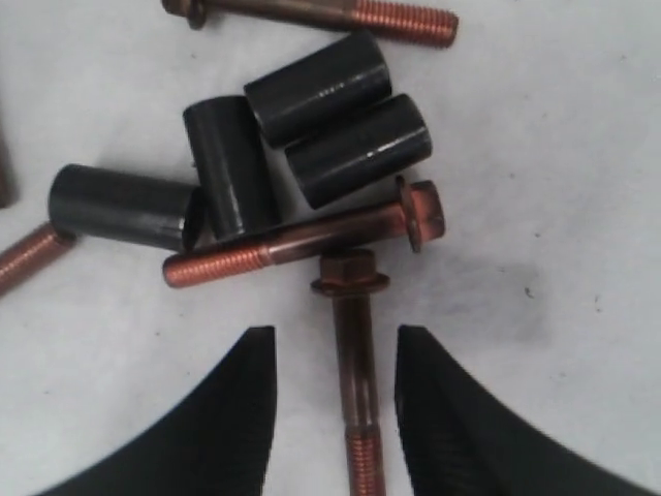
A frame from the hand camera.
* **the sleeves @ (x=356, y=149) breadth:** 1.5 centimetres
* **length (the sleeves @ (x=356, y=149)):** 3.5 centimetres
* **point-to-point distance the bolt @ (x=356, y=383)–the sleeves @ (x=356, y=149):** 6.1 centimetres
